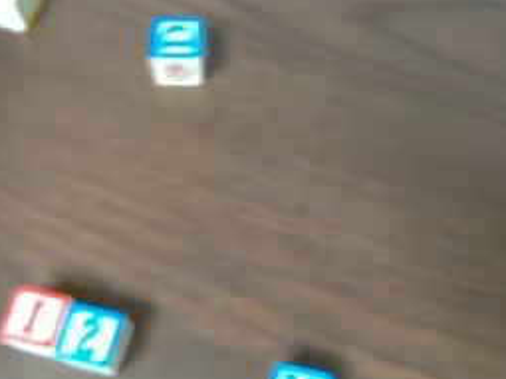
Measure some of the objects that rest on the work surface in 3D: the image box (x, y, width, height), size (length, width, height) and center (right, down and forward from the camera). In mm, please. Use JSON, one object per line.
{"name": "white wooden cube", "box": [147, 16, 61, 69], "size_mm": [34, 32, 32], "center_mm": [-45, -84, 418]}

